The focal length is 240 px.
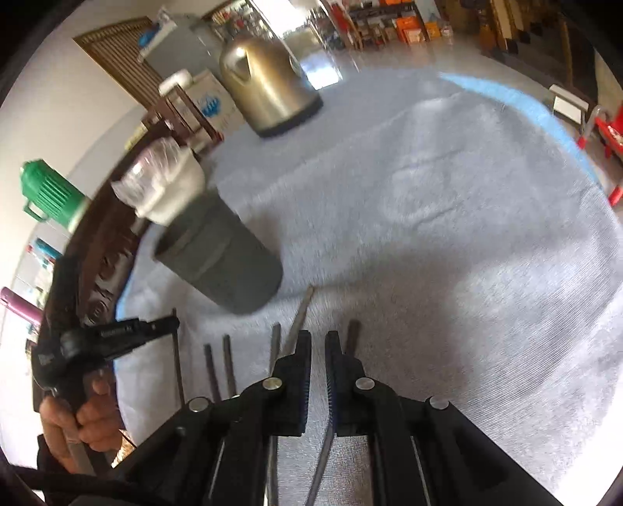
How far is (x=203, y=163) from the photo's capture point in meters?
0.55

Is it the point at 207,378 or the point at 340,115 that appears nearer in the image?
the point at 207,378

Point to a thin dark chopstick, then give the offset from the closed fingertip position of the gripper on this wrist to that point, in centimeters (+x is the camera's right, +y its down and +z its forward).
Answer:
(325, 448), offset (0.6, 9.1, 1.3)

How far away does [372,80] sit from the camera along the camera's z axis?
0.37 metres

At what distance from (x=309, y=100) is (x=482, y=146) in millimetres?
310

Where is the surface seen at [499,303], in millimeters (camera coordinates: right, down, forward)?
(129, 20, 132)

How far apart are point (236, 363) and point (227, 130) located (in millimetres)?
2133

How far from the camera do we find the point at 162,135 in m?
0.63

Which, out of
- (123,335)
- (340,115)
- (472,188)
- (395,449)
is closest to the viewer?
(395,449)

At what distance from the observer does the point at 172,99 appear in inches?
39.24

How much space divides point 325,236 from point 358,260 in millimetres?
46

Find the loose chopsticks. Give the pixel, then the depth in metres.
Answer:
(230, 366), 0.212 metres

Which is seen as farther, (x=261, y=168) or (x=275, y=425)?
(x=261, y=168)

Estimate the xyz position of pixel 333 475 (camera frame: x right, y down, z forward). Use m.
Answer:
(0.013, 0.147, 0.129)

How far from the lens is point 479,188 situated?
0.17m

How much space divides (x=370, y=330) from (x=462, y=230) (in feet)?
0.36

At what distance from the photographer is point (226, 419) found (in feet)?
0.21

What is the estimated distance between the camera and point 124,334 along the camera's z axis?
15.4cm

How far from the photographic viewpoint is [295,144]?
0.35m
